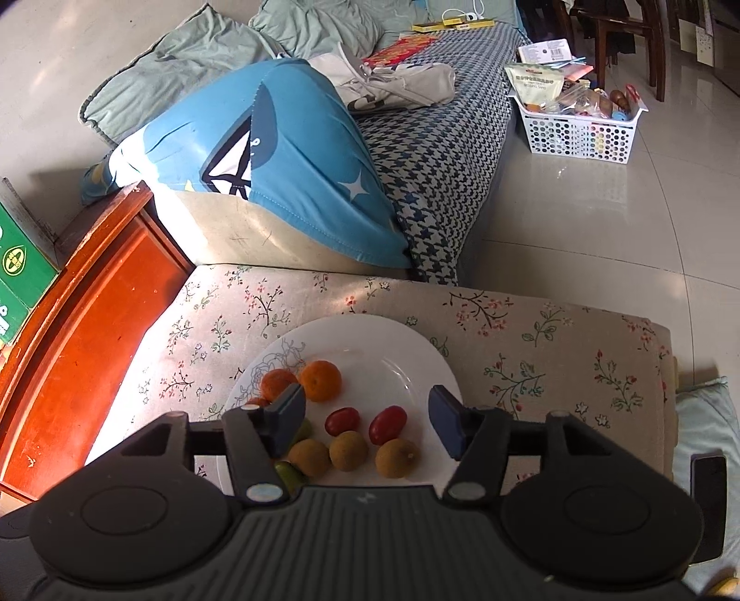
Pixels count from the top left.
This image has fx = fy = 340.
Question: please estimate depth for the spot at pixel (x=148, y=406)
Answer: About 34.6 centimetres.

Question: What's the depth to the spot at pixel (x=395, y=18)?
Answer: About 104.0 centimetres.

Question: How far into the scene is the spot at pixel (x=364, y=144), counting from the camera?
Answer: 27.6 centimetres or so.

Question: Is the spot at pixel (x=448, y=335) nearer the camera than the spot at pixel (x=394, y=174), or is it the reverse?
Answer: The spot at pixel (x=448, y=335) sits closer.

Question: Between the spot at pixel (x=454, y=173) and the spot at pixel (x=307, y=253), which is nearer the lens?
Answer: The spot at pixel (x=307, y=253).

